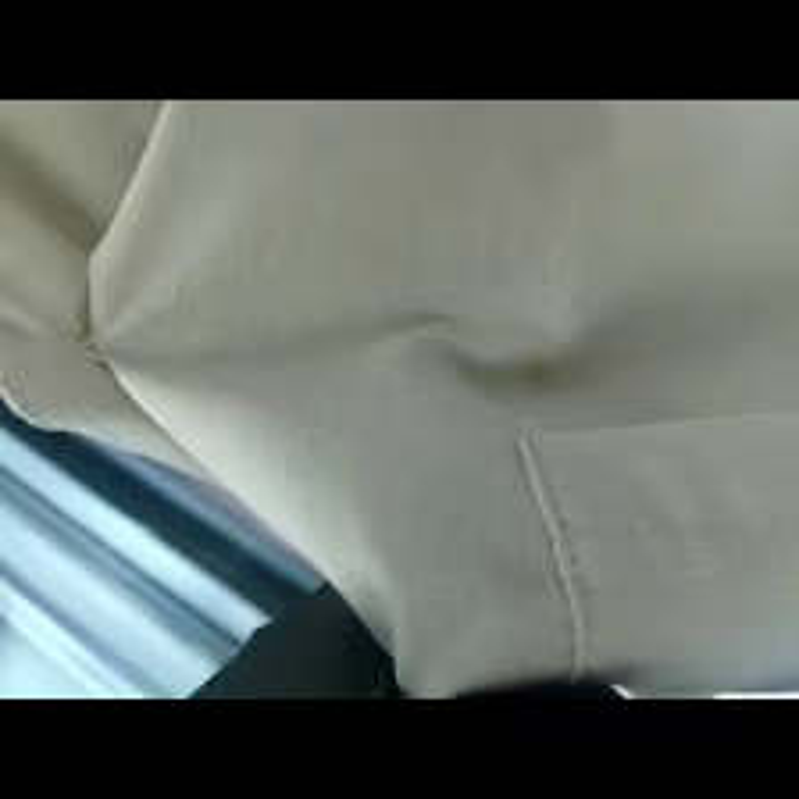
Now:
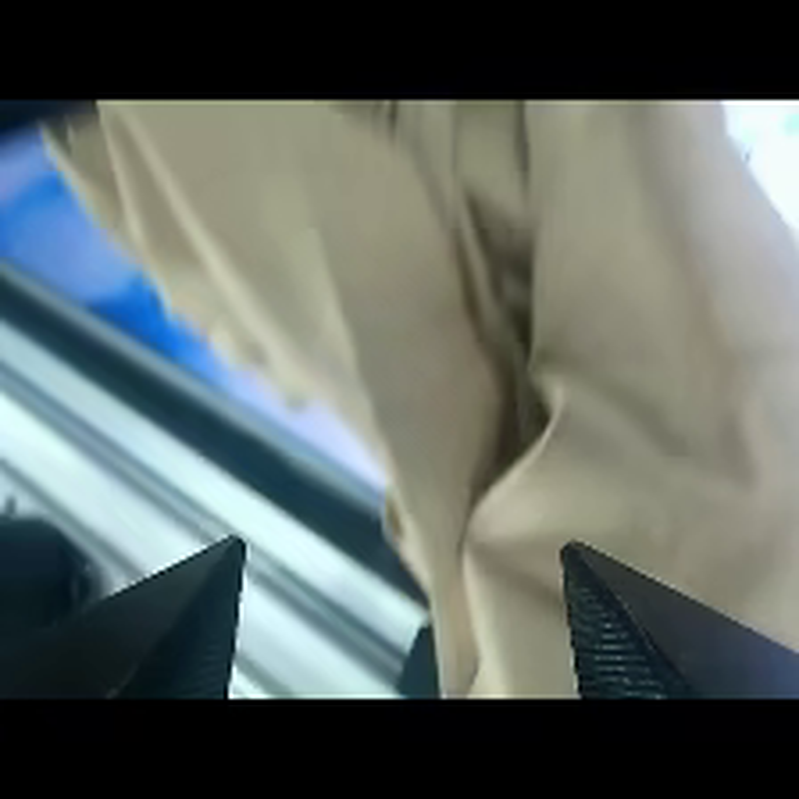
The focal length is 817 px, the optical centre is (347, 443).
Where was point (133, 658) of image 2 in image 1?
on the gripper
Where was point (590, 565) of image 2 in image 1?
on the gripper
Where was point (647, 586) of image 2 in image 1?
on the gripper
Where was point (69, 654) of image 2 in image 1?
on the gripper
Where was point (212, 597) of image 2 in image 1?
on the gripper
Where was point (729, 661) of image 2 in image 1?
on the gripper
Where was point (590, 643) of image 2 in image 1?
on the gripper
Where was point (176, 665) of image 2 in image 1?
on the gripper
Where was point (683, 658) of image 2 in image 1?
on the gripper
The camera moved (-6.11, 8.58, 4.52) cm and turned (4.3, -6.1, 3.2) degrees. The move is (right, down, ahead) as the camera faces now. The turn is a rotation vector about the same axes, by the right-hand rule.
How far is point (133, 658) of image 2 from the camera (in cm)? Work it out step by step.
In image 1: it moves with the camera, so can't triangulate
Estimated depth ≈ 11.5 cm
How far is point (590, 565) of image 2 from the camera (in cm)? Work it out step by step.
In image 1: it moves with the camera, so can't triangulate
Estimated depth ≈ 15.3 cm
